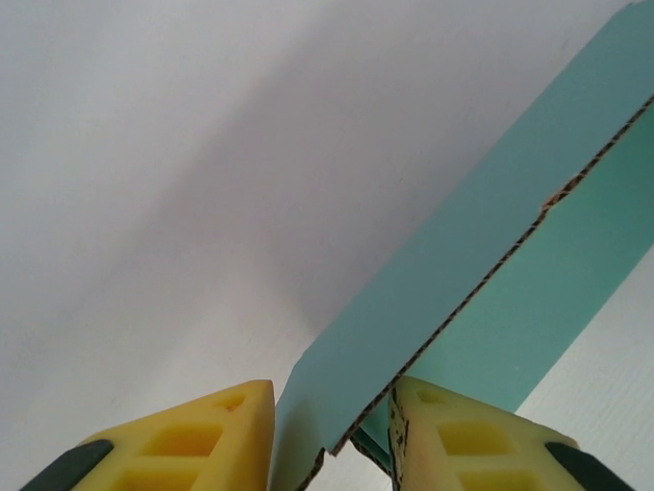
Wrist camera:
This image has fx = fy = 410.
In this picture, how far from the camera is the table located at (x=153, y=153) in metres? 0.205m
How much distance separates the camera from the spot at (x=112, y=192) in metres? 0.203m
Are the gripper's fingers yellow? Yes, the gripper's fingers are yellow.
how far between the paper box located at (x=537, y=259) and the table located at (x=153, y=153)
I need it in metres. 0.208m
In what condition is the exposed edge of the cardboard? Rough and slightly torn
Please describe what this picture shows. The picture shows two yellow gripper fingers with dark parts at the end of a light blue-green corrugated cardboard object, which rests on a pale surface and casts a soft shadow.
